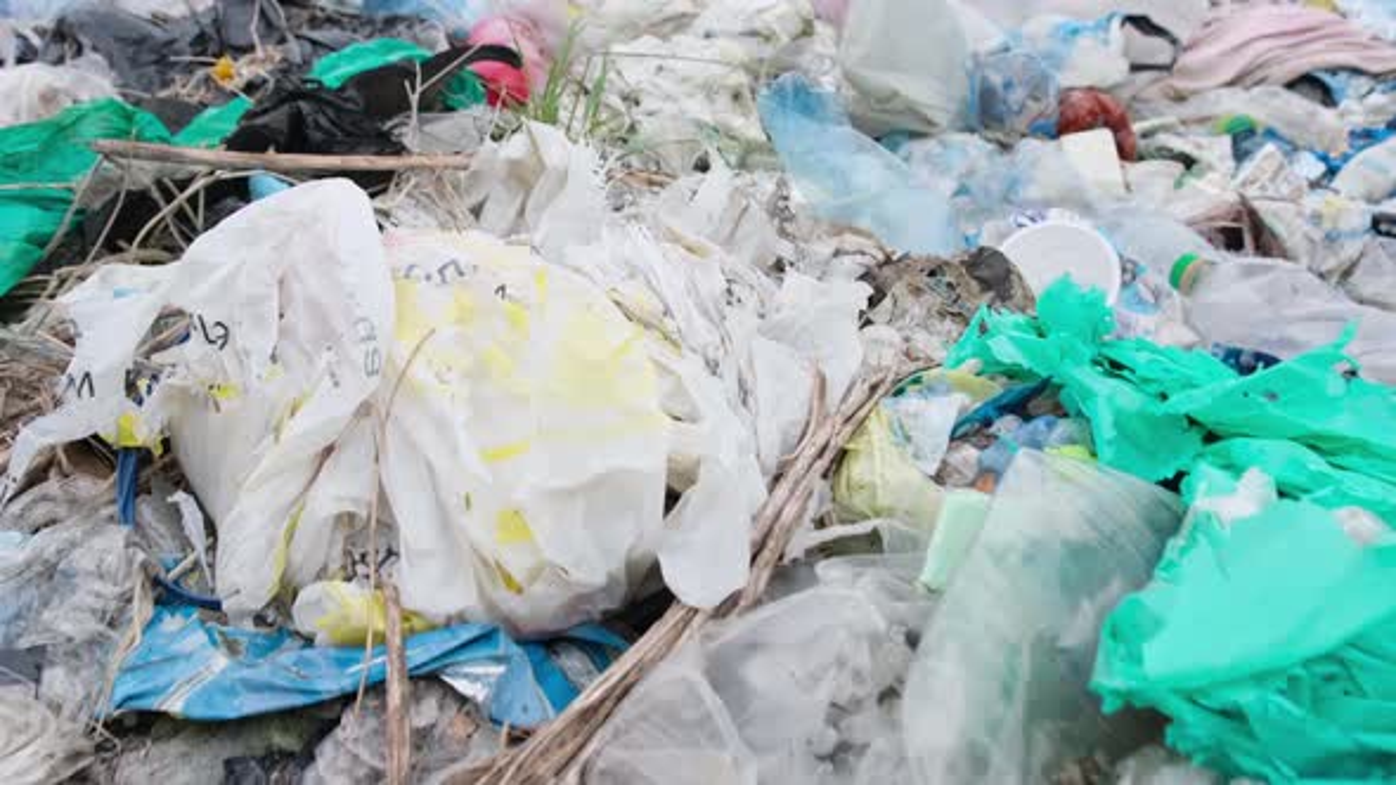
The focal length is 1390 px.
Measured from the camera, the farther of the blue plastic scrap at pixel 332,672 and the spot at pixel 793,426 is the spot at pixel 793,426.
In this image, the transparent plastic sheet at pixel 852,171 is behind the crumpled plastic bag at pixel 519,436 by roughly 23.7 in.
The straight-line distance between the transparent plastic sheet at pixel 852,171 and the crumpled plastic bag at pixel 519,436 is 27.2 in.
